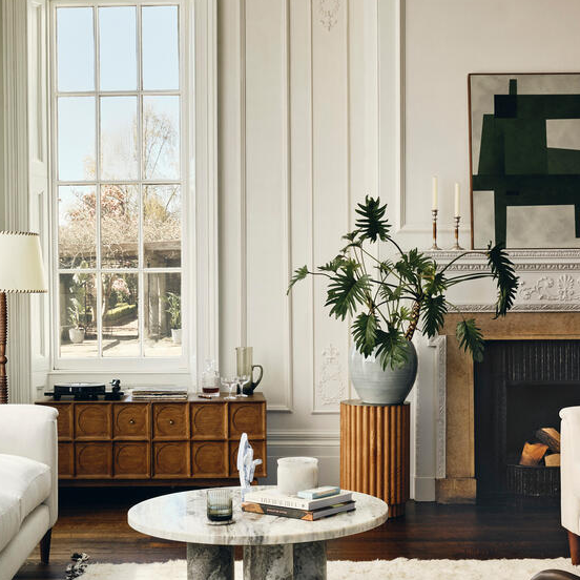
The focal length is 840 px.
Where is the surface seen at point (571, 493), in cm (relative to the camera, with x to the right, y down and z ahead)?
(107, 77, 312)

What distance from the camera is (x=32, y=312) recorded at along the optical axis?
4.86 metres

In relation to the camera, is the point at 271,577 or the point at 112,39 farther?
the point at 112,39

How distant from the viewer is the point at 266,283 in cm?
478

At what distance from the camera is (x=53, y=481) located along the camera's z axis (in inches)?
128

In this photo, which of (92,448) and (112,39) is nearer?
(92,448)

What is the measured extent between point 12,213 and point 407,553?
2931 millimetres

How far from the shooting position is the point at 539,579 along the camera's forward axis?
4.72 feet

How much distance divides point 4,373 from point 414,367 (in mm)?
1993

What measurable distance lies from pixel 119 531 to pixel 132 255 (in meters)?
1.82

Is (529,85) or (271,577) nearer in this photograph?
(271,577)

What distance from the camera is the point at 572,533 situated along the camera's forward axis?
312 centimetres

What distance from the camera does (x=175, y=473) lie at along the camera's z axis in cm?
432

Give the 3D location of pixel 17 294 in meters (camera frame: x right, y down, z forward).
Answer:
(-1.53, 0.03, 4.83)

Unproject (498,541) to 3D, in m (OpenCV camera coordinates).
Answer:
(0.88, 1.07, 3.48)

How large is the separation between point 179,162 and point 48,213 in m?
0.82

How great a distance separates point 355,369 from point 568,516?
130 centimetres

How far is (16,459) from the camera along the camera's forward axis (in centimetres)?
304

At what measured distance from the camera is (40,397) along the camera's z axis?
4.85m

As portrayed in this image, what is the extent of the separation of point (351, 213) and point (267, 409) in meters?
1.19

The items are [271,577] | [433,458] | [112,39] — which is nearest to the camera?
[271,577]

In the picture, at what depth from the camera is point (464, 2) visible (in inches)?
176

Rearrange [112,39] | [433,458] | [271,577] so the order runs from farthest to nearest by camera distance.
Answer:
[112,39]
[433,458]
[271,577]
